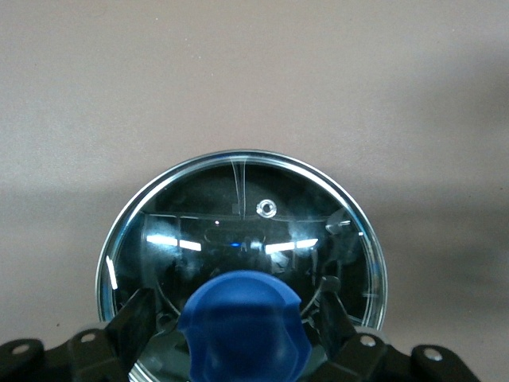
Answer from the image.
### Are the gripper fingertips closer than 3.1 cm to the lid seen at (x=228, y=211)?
no

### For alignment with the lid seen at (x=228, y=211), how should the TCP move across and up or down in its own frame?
0.3 in left; 1.9 in up

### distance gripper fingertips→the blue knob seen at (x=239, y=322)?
1.3 in

